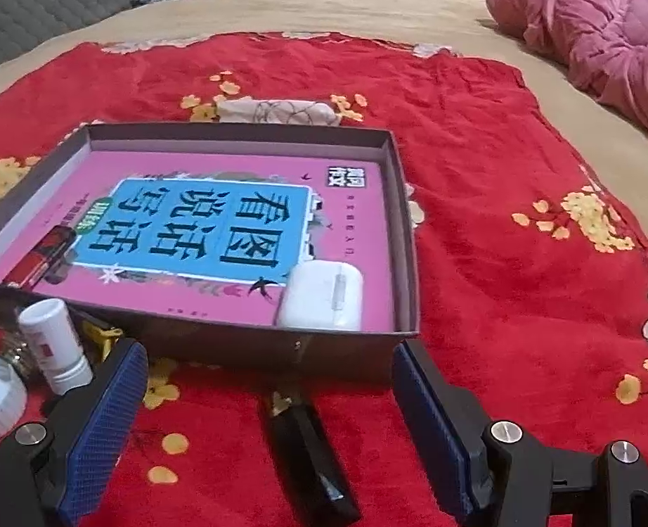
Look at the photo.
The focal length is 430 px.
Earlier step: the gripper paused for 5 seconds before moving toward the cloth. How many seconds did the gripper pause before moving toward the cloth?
The gripper paused for 5 seconds.

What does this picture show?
A robot gripper is positioned over a red floral cloth, in front of a shallow box that has a pink and blue book with Chinese characters and a small white case in it.

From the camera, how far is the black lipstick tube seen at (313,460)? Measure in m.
Roughly 0.176 m

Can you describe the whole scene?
A red cloth with yellow flowers is spread over a beige surface, with a bunched pink fabric at the upper right. On it sits a shallow dark-rimmed box containing a pink and blue book with Chinese text, a glossy white case and a dark red and black item. White containers lie by the left gripper finger, and a shiny black object lies between the open fingers.

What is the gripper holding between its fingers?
Nothing; its jaws are open.

